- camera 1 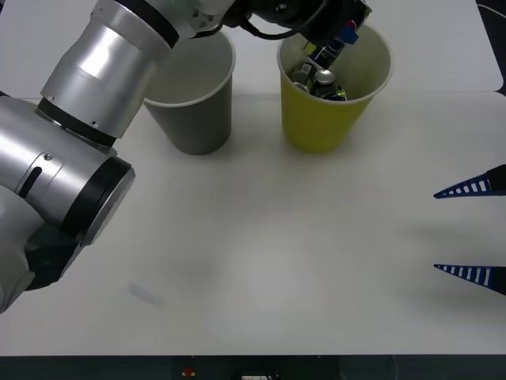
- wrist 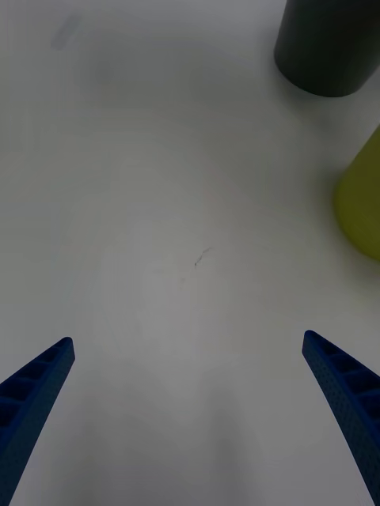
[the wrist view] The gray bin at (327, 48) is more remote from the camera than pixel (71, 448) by 14.6 cm.
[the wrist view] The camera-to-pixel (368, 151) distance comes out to 33.2 cm.
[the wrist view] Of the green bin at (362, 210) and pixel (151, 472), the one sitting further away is the green bin at (362, 210).
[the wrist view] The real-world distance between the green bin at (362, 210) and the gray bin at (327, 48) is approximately 24.0 cm.
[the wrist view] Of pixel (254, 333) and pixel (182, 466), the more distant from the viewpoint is pixel (254, 333).
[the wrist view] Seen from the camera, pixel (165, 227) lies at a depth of 36.6 cm.
